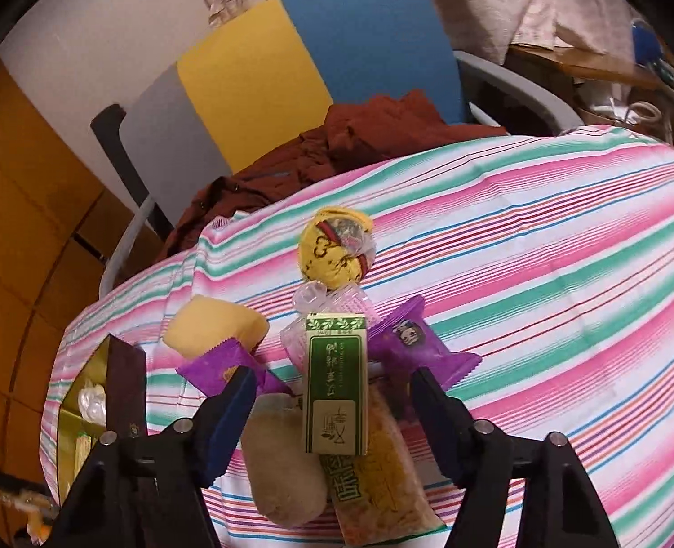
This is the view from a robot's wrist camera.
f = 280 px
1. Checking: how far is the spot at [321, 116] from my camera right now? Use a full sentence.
The depth of the spot at [321, 116] is 67.7 centimeters.
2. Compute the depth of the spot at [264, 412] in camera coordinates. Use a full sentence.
Measured from the camera, the spot at [264, 412] is 13.3 centimeters away.
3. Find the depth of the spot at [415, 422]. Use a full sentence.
The range from the camera to the spot at [415, 422] is 14.4 centimeters.
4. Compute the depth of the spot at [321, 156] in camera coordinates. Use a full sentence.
From where the picture was taken, the spot at [321, 156] is about 55.7 centimeters away.
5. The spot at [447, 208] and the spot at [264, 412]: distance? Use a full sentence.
Measured point to point, the spot at [447, 208] and the spot at [264, 412] are 21.2 centimeters apart.
